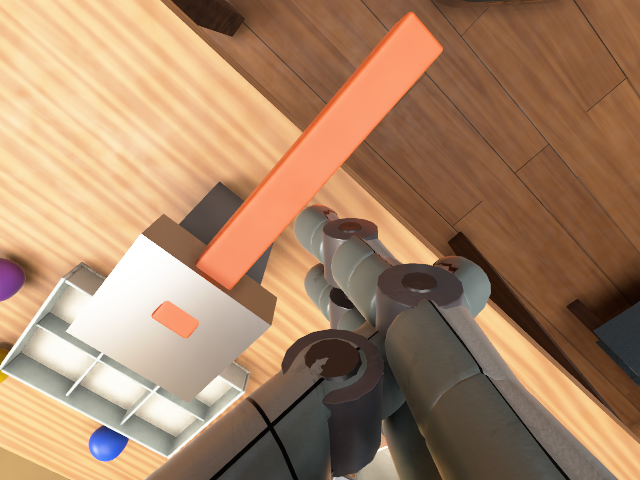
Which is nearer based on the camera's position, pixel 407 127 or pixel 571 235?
pixel 407 127

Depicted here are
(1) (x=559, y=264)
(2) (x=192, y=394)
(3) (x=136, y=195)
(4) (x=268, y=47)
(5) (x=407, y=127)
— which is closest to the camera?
(2) (x=192, y=394)

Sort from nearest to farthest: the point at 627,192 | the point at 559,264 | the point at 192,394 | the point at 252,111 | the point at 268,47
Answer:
the point at 192,394 → the point at 252,111 → the point at 268,47 → the point at 627,192 → the point at 559,264

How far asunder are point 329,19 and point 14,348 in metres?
1.031

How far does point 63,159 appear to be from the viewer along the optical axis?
0.330 meters

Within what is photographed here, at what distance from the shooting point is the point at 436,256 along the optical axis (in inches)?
14.44

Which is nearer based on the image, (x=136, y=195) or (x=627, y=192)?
(x=136, y=195)

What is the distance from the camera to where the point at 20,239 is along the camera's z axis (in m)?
0.365

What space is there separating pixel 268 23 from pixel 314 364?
115.8 centimetres

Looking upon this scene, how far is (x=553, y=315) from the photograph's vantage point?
1437 mm

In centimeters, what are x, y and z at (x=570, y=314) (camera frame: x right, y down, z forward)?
(98.8, 29.4, 143.4)

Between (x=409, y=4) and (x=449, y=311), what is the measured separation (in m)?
1.166

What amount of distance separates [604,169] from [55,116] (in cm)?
145.6

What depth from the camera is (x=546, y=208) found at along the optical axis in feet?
4.094

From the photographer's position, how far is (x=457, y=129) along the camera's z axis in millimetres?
1141

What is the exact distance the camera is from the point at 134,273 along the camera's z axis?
8.09 inches

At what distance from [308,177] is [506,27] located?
1129mm

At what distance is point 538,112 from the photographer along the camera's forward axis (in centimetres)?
111.6

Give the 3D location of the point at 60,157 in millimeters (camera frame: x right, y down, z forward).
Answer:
(-235, -75, 329)

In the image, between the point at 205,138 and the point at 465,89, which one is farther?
the point at 465,89

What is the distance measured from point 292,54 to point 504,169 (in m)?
0.763

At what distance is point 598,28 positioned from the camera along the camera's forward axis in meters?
1.019

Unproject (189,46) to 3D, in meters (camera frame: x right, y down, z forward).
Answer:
(-0.104, -0.154, 0.290)
